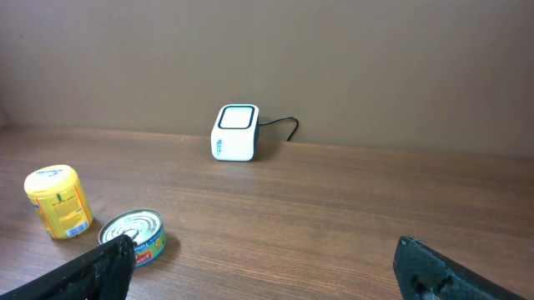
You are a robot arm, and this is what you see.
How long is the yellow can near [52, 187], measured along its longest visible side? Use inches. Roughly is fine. 4 inches
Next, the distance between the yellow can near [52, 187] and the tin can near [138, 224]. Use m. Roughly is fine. 0.12 metres
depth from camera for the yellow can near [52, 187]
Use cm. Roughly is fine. 34 centimetres
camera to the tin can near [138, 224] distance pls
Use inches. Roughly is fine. 13 inches
